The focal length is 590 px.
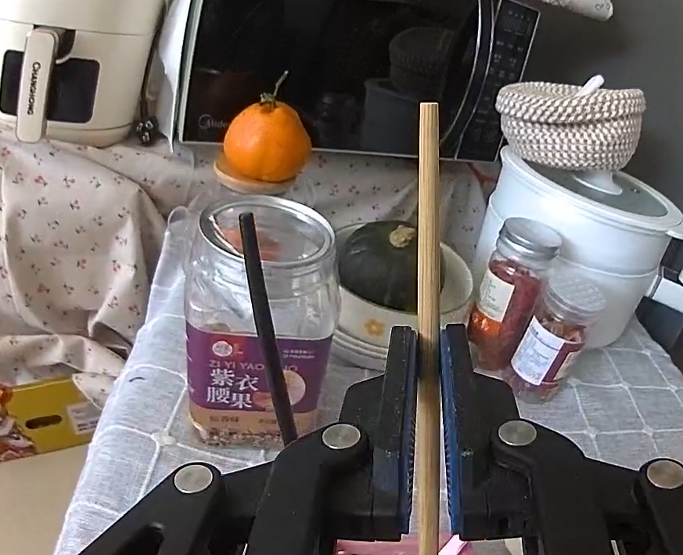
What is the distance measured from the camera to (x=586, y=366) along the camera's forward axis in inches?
19.15

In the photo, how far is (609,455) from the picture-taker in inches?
14.83

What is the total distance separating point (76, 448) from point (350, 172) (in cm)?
58.0

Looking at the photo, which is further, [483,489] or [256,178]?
[256,178]

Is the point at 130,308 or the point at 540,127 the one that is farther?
the point at 130,308

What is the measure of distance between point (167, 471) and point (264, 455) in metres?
0.074

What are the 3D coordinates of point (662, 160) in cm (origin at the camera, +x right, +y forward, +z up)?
(47.2, 58.3, 16.6)

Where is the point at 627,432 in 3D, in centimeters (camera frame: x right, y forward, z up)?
(27.6, 40.3, -16.6)

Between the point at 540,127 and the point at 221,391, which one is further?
the point at 540,127

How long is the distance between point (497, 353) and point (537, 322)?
0.205 feet

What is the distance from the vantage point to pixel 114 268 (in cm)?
54.7

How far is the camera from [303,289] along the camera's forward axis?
0.935 ft

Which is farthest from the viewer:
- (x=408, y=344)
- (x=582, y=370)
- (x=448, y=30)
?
(x=448, y=30)

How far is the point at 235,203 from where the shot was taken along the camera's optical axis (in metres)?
0.317

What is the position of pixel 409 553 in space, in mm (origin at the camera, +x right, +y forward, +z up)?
(26, 202, -133)

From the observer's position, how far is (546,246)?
1.310 feet

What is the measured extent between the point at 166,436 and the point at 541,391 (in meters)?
0.334

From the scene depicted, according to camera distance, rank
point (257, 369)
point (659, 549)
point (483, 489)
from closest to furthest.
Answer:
point (659, 549) → point (483, 489) → point (257, 369)

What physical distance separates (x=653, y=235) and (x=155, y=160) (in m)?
0.562

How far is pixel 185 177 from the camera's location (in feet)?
1.797

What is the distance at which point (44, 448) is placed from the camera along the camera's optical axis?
0.579 m

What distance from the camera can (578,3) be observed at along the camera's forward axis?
1.682 feet

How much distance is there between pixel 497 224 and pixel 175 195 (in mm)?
380
